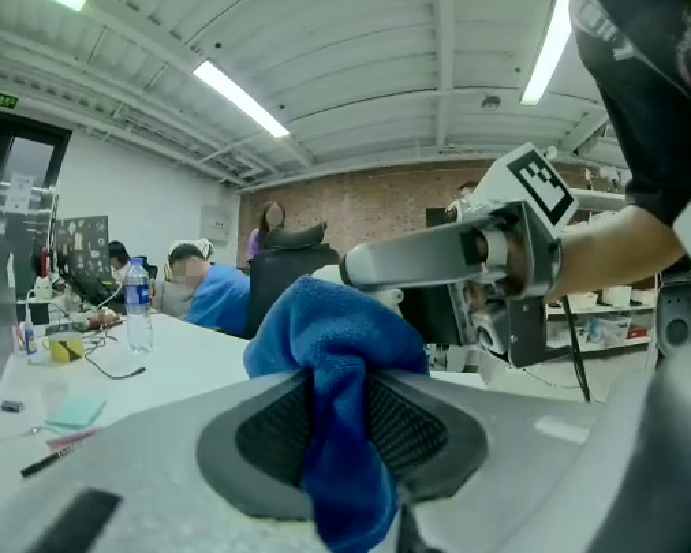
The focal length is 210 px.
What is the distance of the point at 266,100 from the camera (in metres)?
1.772

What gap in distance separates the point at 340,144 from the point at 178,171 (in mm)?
2608

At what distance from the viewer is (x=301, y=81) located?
1566 millimetres

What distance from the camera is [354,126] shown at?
2.350 metres

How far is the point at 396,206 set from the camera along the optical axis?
9.074ft

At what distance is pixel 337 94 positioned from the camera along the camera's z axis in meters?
1.800

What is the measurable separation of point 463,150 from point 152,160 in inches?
175.53

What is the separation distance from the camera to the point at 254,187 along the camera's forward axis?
10.764 ft

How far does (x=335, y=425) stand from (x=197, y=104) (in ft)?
9.870

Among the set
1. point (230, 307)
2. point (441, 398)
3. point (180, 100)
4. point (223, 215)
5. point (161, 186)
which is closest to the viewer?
point (441, 398)

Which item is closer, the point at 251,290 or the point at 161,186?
the point at 251,290

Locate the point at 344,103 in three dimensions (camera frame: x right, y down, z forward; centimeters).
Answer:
(2.5, -197.4, 192.8)

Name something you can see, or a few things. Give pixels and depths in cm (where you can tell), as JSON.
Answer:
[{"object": "clear water bottle", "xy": [135, 306]}, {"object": "blue cloth", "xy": [339, 387], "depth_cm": 9.1}]

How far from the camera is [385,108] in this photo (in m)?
2.007

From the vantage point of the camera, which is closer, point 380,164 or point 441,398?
point 441,398

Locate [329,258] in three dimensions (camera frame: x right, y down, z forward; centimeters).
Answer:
(-7.0, -8.1, 93.1)

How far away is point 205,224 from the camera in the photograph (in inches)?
116.74

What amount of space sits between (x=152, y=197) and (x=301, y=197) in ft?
7.543
